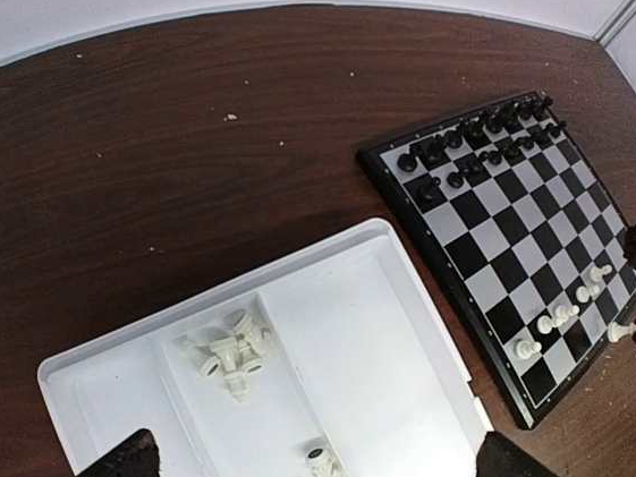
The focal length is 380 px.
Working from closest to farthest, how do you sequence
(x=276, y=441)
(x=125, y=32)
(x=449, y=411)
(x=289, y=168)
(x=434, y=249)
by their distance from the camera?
(x=276, y=441)
(x=449, y=411)
(x=434, y=249)
(x=289, y=168)
(x=125, y=32)

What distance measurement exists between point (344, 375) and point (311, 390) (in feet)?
0.086

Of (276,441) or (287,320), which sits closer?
(276,441)

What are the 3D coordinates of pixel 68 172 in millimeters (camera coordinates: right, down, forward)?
(-225, -63, 292)

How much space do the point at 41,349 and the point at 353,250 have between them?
25.5 centimetres

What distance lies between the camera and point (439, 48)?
430mm

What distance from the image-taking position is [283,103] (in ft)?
1.156

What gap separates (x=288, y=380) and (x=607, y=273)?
0.320 m

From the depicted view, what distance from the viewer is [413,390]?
26.6cm

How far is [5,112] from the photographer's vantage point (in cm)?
30.6

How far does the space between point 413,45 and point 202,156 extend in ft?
0.961

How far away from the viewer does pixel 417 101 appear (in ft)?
1.255

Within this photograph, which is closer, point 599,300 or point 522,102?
point 599,300

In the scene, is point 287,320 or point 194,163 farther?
point 194,163

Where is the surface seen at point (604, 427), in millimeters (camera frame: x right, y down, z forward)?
(293, 187, 278)

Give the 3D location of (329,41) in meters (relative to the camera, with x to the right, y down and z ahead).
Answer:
(0.013, -0.227, 0.399)

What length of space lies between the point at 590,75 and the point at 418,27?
33.5 centimetres

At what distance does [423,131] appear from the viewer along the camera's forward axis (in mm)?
345

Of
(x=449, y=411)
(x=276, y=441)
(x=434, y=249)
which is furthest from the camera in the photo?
(x=434, y=249)

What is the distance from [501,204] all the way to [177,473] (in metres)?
0.351

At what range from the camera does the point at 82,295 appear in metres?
0.257

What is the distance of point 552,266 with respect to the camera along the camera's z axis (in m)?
0.314

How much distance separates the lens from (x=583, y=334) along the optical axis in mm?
293
